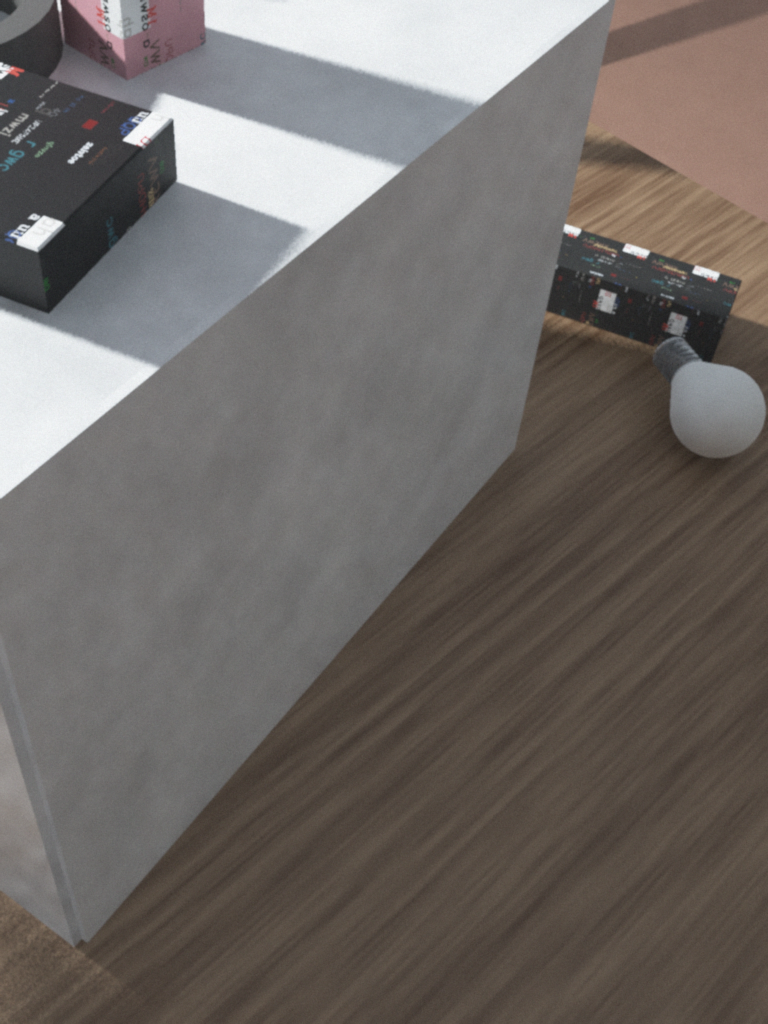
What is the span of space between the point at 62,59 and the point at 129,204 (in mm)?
115

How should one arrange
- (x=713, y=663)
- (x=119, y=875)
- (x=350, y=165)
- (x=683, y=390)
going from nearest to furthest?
(x=350, y=165) → (x=119, y=875) → (x=713, y=663) → (x=683, y=390)

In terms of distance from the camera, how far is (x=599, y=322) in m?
0.881

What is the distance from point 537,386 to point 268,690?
1.059ft

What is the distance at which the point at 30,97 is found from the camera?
43.5cm

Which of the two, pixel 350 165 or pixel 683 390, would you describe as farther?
pixel 683 390

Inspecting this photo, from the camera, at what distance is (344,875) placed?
609 mm

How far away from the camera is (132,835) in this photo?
0.561m

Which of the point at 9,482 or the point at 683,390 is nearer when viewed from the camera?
the point at 9,482

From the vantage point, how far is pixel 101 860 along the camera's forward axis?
54.5 centimetres

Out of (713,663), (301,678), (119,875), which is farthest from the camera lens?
(713,663)

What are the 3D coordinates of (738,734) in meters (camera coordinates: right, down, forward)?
(0.192, 0.121, 0.677)

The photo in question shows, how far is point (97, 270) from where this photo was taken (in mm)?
419

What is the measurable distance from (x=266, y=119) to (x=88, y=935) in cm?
37.0

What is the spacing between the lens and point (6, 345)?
1.288ft

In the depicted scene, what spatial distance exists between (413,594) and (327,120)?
0.311m

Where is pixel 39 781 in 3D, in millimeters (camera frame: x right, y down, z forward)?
(-127, 100, 461)

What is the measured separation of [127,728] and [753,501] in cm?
45.2

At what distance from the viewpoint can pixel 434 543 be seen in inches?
29.43

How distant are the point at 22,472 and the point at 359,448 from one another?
0.758ft

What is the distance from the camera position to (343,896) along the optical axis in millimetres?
602

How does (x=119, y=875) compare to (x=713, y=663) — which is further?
(x=713, y=663)

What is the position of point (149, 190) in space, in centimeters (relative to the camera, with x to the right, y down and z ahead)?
(-8.2, -11.2, 43.7)
